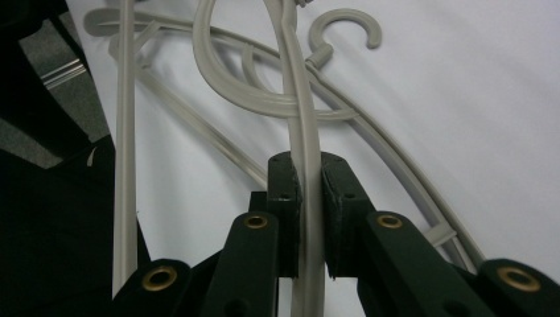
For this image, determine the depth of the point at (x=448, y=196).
0.195 m
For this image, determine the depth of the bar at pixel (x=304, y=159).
0.095 m
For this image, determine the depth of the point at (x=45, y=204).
0.252 m
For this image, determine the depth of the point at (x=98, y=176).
0.372 m
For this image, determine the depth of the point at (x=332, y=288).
0.178 m
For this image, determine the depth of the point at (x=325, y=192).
0.087 m
